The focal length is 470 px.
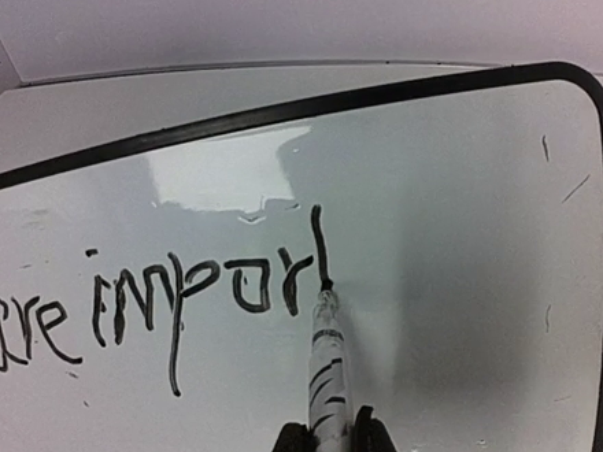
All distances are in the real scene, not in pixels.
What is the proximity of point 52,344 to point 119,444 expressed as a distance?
0.051 m

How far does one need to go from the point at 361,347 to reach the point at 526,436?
0.078 m

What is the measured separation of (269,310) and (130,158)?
6.6 centimetres

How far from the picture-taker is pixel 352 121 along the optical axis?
0.442 feet

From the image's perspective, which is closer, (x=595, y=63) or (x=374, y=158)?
(x=374, y=158)

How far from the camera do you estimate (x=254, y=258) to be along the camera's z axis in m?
0.149

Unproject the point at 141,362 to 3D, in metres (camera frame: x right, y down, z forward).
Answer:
(-0.059, 0.050, 0.163)

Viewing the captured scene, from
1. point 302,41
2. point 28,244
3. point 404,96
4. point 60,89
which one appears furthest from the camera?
point 60,89

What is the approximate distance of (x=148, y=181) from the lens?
0.145 metres

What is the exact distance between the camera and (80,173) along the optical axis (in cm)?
14.6

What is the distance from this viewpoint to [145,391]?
16.7cm

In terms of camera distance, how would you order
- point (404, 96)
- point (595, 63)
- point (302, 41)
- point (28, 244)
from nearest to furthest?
point (404, 96) < point (28, 244) < point (595, 63) < point (302, 41)

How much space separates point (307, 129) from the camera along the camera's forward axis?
0.136 m

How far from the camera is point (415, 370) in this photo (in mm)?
154

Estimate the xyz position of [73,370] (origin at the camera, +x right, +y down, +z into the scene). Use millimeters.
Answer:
(-91, 58, 168)

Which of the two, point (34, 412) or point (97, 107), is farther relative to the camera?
point (97, 107)

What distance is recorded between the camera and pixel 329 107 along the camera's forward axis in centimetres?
13.5

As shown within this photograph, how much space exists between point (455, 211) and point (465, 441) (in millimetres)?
90

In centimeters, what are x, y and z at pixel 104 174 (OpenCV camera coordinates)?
(-6.4, -1.6, 14.5)

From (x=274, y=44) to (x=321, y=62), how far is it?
0.068m

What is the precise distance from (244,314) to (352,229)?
4.6 cm

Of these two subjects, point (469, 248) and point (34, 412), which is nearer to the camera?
point (469, 248)

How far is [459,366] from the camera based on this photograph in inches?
5.98
